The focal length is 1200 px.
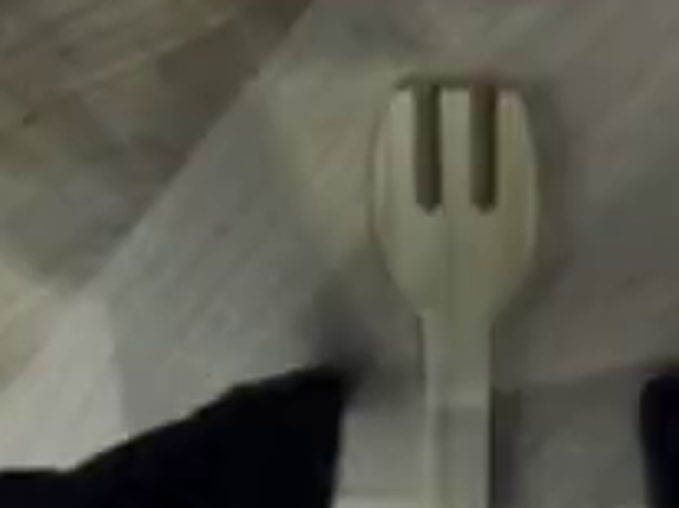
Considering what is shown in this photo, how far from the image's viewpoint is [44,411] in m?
0.215

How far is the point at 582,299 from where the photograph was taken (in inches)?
7.67

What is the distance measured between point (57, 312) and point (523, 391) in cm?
7.9

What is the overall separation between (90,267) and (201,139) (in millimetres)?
30

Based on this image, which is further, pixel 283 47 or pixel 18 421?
pixel 18 421

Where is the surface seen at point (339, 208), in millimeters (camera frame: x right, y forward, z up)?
(0, 193, 7)

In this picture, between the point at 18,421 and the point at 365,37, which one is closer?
the point at 365,37

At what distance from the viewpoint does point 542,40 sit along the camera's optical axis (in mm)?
178

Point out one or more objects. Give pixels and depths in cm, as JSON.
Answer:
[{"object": "fork", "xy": [454, 319], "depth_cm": 19.6}]

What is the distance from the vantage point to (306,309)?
7.91 inches

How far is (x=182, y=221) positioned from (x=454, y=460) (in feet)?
0.201

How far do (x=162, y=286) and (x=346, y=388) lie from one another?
0.115 ft

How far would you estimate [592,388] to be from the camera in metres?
0.201

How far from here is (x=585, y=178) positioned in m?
0.186

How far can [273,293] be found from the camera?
0.200 m

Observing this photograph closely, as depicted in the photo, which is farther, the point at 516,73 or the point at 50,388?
the point at 50,388

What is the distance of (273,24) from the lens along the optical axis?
0.182 m

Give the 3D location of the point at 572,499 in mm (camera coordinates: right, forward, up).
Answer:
(42, 212, -44)
